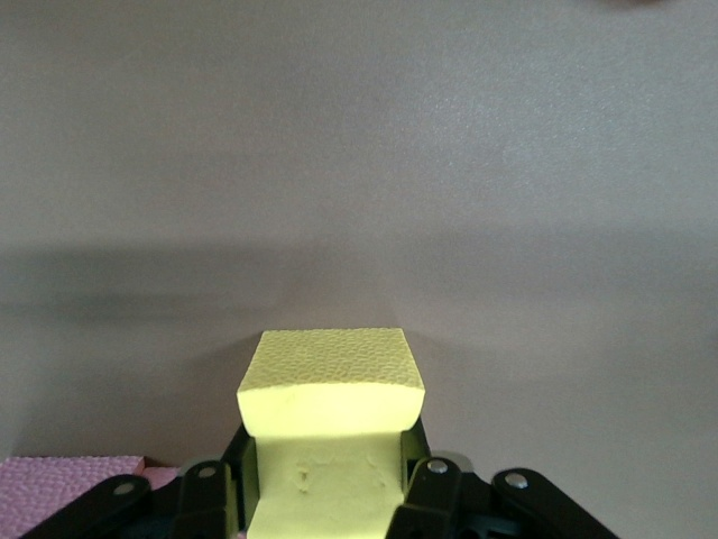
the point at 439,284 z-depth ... 186 mm.
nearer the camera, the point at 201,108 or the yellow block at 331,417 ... The yellow block at 331,417.
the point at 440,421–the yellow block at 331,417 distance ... 85 mm.
